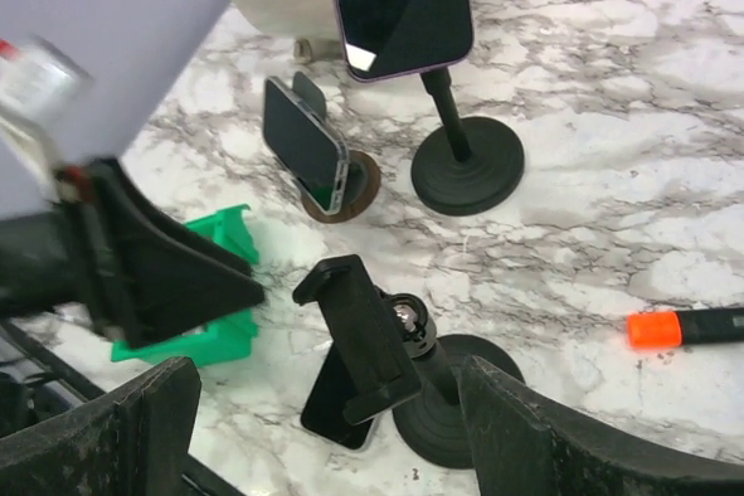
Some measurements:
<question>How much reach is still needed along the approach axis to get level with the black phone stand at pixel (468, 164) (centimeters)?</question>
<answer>33.5 cm</answer>
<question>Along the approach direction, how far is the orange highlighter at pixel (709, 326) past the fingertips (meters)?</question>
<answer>0.137 m</answer>
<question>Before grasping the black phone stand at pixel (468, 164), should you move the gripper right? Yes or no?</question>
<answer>Yes</answer>
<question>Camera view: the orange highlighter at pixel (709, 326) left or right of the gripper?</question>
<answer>Right</answer>
